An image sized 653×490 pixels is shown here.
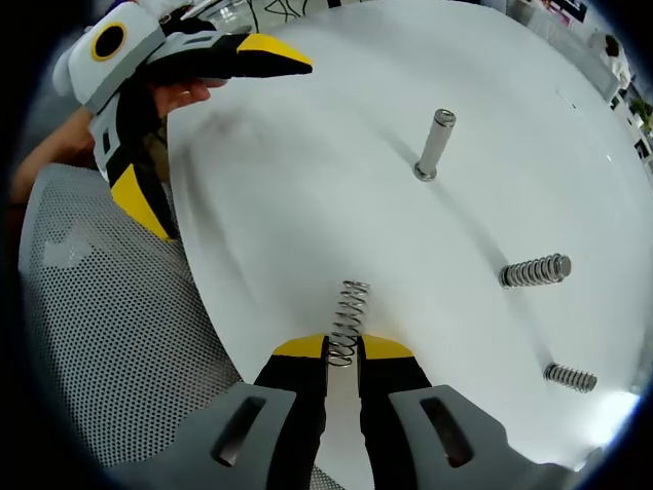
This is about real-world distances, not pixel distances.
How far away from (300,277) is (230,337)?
0.226 feet

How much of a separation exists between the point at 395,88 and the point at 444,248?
0.511 ft

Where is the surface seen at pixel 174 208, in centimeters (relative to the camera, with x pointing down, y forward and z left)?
(-3.6, 17.7, 15.2)

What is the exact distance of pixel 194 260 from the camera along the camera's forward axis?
15.4cm

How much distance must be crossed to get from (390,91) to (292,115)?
3.69 inches

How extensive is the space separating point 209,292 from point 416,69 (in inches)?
11.62

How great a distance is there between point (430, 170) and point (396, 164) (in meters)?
0.025

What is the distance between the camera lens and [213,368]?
152mm

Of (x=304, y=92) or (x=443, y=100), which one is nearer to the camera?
(x=443, y=100)

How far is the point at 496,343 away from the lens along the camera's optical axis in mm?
101

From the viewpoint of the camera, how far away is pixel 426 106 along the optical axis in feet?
0.493

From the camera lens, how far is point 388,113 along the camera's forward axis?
0.154m

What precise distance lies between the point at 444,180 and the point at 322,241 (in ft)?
0.315

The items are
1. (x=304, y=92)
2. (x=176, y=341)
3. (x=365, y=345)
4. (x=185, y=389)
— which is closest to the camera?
(x=365, y=345)

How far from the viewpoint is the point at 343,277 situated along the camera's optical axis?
13.0cm

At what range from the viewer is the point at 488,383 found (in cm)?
9.4

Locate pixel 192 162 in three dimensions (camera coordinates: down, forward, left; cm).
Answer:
(-8.3, 18.2, 13.8)

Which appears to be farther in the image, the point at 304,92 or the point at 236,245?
the point at 304,92

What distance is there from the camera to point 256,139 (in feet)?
0.560

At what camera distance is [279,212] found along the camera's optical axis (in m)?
0.148

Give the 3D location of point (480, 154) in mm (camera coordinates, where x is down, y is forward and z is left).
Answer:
(-73, 131, -123)

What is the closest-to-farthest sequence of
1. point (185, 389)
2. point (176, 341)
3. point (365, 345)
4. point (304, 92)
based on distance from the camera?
1. point (365, 345)
2. point (185, 389)
3. point (176, 341)
4. point (304, 92)

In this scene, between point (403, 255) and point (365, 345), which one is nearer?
point (365, 345)
